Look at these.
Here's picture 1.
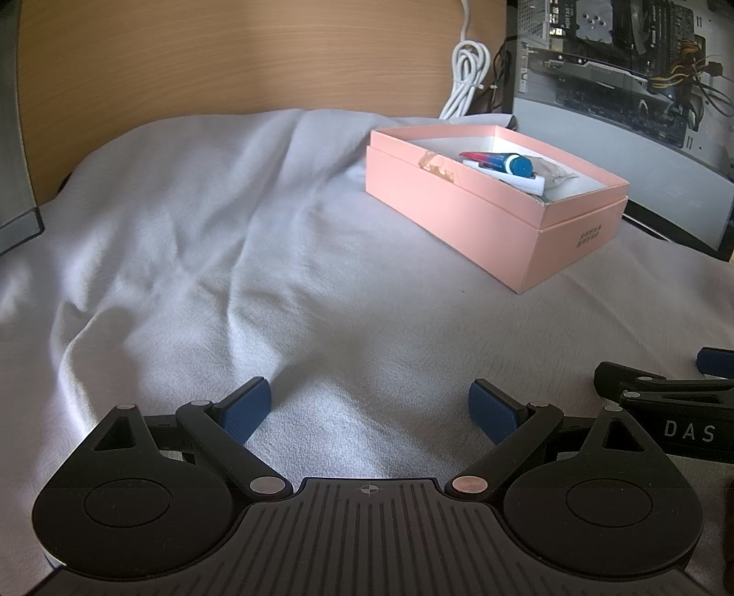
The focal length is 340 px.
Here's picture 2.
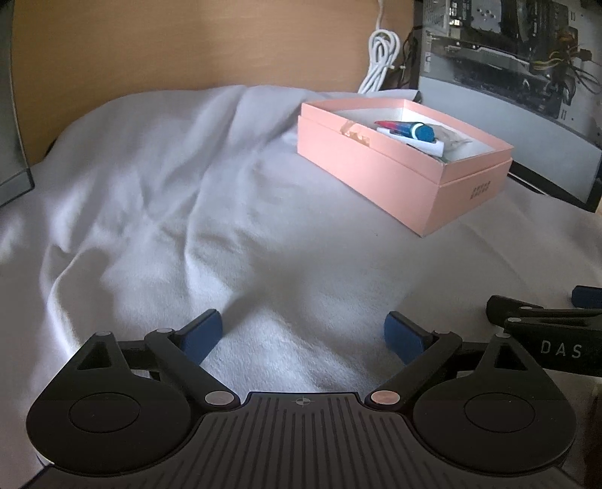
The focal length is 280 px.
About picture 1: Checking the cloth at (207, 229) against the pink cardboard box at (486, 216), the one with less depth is the pink cardboard box.
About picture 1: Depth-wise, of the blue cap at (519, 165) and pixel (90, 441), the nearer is pixel (90, 441).
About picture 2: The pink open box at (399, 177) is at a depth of 22.1 cm.
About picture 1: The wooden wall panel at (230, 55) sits 25.9 cm from the camera.
